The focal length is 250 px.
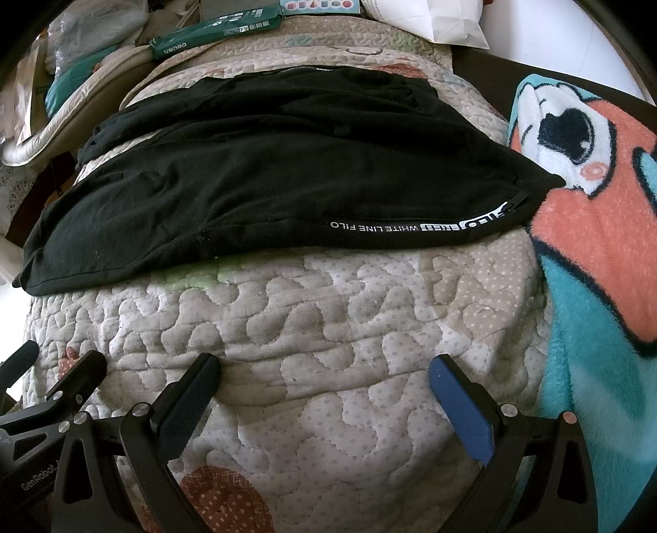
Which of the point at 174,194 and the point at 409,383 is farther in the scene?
the point at 174,194

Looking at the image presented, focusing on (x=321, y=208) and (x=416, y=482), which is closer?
(x=416, y=482)

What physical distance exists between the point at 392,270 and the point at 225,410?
0.357ft

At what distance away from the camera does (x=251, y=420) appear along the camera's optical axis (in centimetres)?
9.4

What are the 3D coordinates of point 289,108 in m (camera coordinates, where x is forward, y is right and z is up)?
(0.178, -0.030, 0.149)

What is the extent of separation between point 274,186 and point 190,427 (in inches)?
5.46

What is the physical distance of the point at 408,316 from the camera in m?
0.119

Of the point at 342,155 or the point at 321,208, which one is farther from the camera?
the point at 342,155

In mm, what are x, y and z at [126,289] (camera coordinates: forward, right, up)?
(119, -120, -4)

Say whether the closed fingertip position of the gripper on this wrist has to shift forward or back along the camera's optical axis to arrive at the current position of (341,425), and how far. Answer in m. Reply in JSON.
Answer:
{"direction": "back", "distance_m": 0.035}

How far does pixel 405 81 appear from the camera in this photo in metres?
0.233

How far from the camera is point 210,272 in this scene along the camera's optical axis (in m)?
0.127

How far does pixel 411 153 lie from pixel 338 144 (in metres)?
0.058

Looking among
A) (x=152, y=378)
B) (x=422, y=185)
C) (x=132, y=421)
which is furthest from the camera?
(x=422, y=185)

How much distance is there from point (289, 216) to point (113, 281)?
119mm

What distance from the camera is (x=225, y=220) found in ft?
0.408

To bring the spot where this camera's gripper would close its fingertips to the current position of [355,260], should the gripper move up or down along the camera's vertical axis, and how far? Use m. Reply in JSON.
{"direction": "up", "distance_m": 0.048}

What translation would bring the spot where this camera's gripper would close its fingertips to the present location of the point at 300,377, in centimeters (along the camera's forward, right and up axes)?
(-2.5, -1.1, -0.5)

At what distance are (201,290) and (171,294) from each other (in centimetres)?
1.9

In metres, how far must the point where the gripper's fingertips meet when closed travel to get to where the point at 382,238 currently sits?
0.069

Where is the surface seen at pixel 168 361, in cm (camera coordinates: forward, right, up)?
(10.3, -7.7, -3.9)

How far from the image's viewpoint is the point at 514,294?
0.114 metres

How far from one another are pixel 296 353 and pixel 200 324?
49mm

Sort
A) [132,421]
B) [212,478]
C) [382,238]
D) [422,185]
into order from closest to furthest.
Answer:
1. [132,421]
2. [212,478]
3. [382,238]
4. [422,185]

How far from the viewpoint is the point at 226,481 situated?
0.078 metres

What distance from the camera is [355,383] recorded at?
10.4cm

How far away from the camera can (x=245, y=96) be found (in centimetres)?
17.4
